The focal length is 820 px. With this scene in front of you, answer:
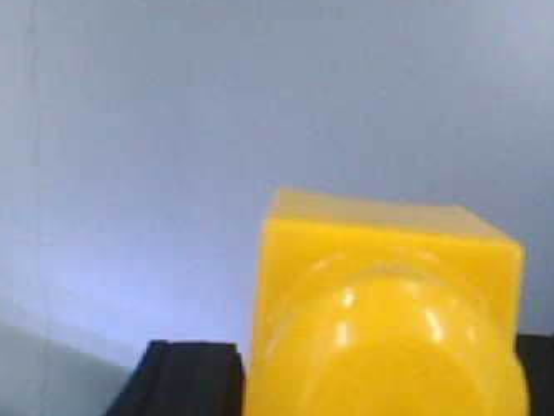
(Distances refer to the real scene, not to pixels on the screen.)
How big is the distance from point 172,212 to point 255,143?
13.9 centimetres

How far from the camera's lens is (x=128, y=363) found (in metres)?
1.060

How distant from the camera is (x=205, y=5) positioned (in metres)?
1.125

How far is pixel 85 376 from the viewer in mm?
1057

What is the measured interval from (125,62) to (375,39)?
1.104ft

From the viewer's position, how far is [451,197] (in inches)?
42.46

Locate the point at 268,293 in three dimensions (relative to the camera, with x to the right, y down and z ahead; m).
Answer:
(-0.001, 0.012, 0.121)

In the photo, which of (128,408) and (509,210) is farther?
(509,210)

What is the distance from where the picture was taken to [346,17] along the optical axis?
1.126 m

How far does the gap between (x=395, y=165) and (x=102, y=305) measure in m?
0.415

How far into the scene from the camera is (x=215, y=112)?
3.609ft

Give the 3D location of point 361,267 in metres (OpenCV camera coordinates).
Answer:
(0.012, 0.008, 0.117)

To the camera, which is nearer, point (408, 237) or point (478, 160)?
point (408, 237)

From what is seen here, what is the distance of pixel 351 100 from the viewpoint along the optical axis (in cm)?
110.5

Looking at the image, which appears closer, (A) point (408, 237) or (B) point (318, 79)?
(A) point (408, 237)

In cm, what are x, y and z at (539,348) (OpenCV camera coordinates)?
(4.0, 2.1, 12.3)

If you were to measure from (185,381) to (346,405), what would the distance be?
3.0cm

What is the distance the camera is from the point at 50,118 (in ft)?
3.609

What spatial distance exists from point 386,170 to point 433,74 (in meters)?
0.154

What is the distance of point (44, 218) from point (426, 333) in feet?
3.396

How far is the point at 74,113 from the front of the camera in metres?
1.100
